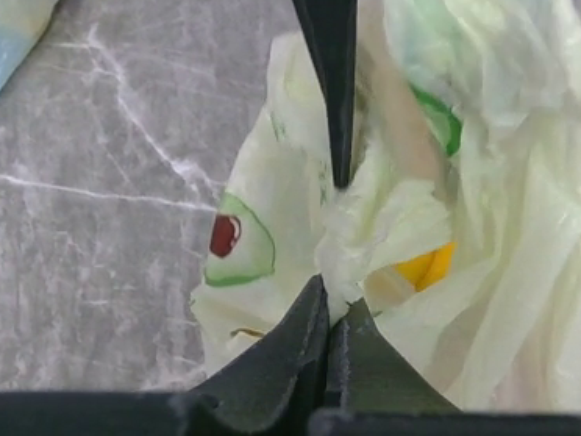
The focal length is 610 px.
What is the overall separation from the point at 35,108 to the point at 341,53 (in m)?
0.370

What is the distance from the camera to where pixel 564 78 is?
137 mm

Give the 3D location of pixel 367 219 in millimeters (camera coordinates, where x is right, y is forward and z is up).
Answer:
(21, 166, 0)

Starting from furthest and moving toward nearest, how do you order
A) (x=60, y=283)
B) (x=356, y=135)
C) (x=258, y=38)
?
1. (x=258, y=38)
2. (x=60, y=283)
3. (x=356, y=135)

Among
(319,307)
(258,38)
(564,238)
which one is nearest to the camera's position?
(319,307)

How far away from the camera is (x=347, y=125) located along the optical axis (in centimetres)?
17.8

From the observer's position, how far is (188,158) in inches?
17.50

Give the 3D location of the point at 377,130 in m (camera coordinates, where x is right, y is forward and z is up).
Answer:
(0.026, 0.178, 0.026)

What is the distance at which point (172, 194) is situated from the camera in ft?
1.431

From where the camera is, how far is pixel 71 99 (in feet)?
1.560

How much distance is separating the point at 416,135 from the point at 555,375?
84mm

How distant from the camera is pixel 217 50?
474 millimetres

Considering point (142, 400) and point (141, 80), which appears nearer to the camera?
point (142, 400)

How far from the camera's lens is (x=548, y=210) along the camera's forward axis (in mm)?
157

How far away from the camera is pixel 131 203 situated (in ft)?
1.438

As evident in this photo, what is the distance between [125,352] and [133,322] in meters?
0.019

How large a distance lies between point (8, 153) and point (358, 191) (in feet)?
1.211

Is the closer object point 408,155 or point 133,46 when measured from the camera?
point 408,155

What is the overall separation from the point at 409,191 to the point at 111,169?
32.3 centimetres

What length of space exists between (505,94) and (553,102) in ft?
0.039

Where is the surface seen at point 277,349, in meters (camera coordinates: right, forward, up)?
(-0.002, 0.099, -0.021)

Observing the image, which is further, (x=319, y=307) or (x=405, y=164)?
(x=405, y=164)

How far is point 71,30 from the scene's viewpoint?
49.9cm
